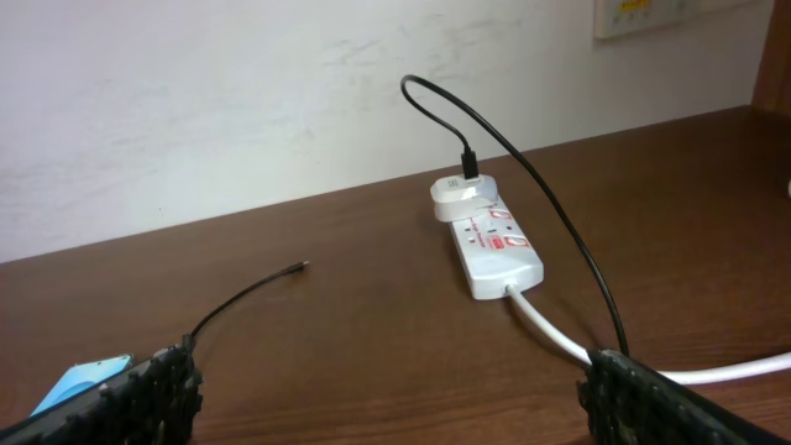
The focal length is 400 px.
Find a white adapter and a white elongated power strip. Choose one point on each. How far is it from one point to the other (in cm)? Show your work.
White adapter: pixel (462, 195), depth ≈ 41.7 cm
White elongated power strip: pixel (501, 261), depth ≈ 35.3 cm
Difference in the image plane ≈ 6.6 cm
Depth difference = 41.7 - 35.3 = 6.4 cm
Distance = √(difference in the image plane² + depth difference²) = √(6.6² + 6.4²) = 9.2 cm
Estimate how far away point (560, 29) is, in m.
0.53
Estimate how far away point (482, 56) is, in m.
0.55
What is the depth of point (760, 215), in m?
0.37
